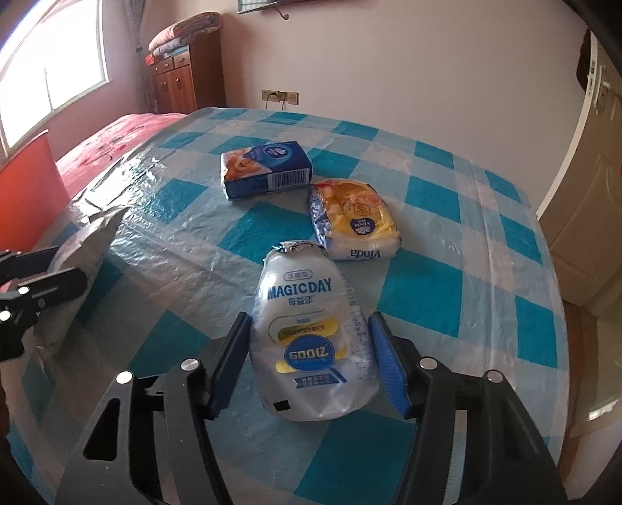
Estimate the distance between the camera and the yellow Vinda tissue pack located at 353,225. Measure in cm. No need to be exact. 16
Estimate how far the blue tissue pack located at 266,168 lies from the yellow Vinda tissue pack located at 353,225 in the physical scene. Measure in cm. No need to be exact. 8
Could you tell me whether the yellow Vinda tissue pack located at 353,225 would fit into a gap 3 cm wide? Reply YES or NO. NO
